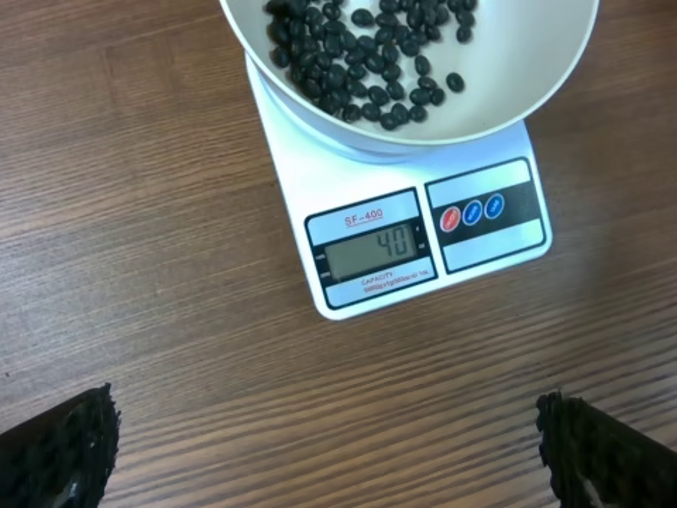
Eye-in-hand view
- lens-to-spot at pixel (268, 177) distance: 10.9 inches
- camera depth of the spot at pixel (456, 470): 11.1 inches
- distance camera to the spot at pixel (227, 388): 10.5 inches
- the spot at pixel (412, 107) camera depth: 9.7 inches
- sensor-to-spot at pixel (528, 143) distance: 10.8 inches
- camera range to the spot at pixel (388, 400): 11.0 inches
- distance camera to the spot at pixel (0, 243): 10.1 inches
